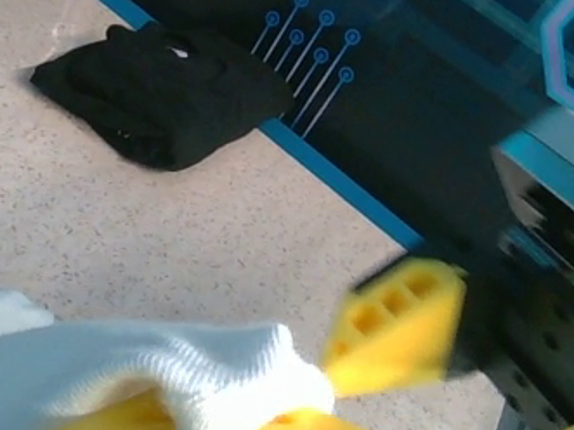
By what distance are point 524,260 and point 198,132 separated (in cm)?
39.8

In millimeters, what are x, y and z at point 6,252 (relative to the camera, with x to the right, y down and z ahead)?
(-198, 27, 458)

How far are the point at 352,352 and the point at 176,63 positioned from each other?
479mm

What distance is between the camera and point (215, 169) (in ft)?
2.175

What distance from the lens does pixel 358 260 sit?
677 mm

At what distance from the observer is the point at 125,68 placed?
609 mm

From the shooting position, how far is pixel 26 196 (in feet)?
1.660

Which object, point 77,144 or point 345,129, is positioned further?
point 345,129

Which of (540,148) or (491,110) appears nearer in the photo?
(540,148)

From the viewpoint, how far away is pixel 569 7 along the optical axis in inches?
25.58

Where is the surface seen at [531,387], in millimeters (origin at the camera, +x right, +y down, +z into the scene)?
(87, 62, 259)

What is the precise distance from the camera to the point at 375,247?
0.712 meters

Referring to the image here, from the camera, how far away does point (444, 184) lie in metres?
0.765

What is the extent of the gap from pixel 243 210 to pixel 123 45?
0.651 ft

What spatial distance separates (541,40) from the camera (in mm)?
670

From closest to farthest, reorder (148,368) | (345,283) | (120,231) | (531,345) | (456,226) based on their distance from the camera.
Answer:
(148,368) < (531,345) < (120,231) < (345,283) < (456,226)

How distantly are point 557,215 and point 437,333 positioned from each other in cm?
7.5
